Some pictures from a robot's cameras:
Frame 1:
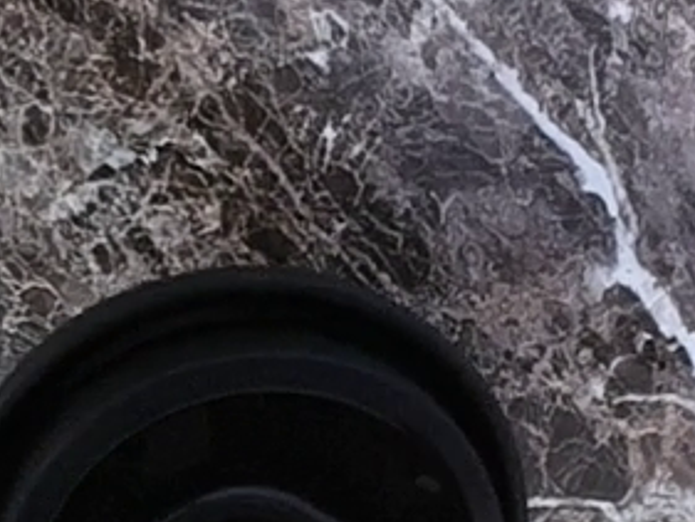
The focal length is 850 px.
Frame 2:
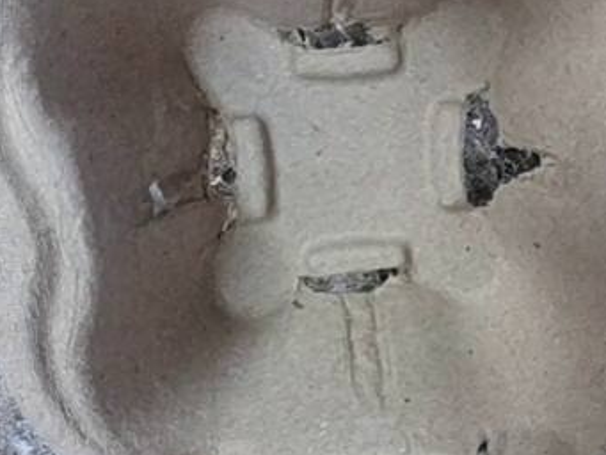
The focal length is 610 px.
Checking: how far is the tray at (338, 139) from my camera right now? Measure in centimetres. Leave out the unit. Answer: 11.2
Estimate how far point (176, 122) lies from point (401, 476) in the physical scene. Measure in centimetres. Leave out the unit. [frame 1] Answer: 13.7
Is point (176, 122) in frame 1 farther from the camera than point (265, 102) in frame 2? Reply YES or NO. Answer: YES
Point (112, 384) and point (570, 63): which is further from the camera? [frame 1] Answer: point (570, 63)
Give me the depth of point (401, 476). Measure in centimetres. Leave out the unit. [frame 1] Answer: 11.3
